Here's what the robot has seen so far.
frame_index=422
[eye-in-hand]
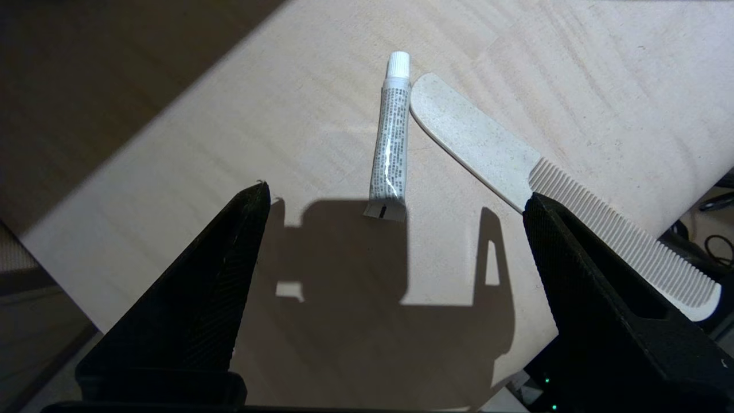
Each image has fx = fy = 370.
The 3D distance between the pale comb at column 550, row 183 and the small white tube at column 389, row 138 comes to seven centimetres.
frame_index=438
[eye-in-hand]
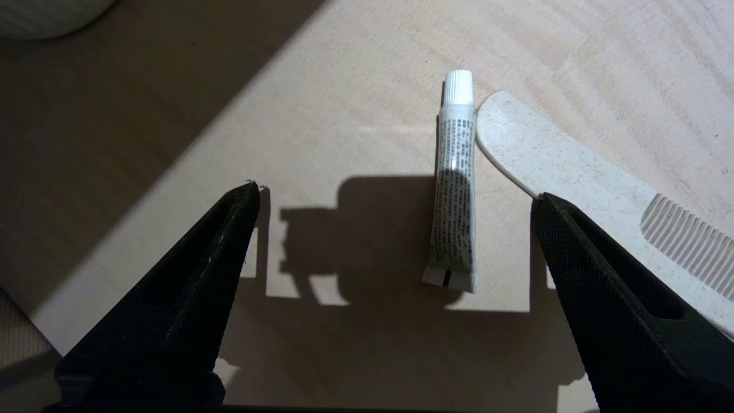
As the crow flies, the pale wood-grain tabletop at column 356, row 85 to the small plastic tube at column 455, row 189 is five centimetres.
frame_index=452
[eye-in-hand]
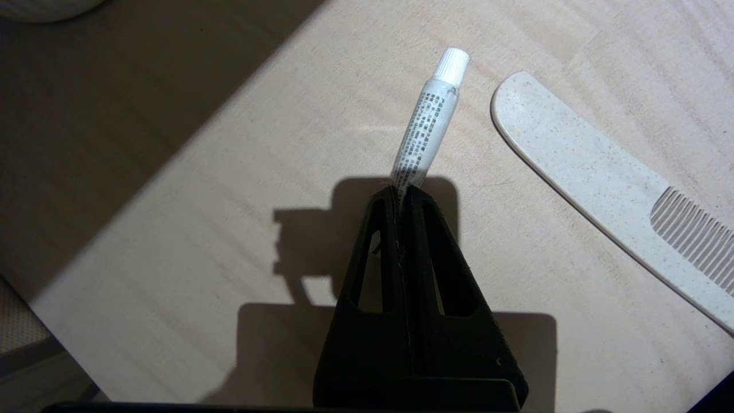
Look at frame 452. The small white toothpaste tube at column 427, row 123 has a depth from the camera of twelve centimetres.
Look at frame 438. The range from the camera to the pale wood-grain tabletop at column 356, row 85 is thirteen centimetres.
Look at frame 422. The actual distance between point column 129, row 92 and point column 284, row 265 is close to ten centimetres.
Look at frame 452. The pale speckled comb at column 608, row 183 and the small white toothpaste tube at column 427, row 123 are six centimetres apart.
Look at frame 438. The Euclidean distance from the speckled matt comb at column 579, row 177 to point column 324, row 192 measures nine centimetres.
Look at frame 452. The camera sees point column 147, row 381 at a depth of thirteen centimetres.
